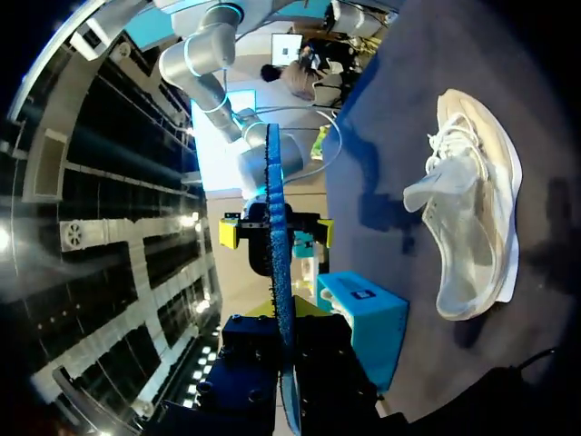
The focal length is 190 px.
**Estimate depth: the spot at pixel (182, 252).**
Somewhere near 17.0 ft.

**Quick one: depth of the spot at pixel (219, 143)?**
Its depth is about 5.7 ft.

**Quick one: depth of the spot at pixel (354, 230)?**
About 2.2 ft.

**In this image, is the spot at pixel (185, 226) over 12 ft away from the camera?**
Yes.

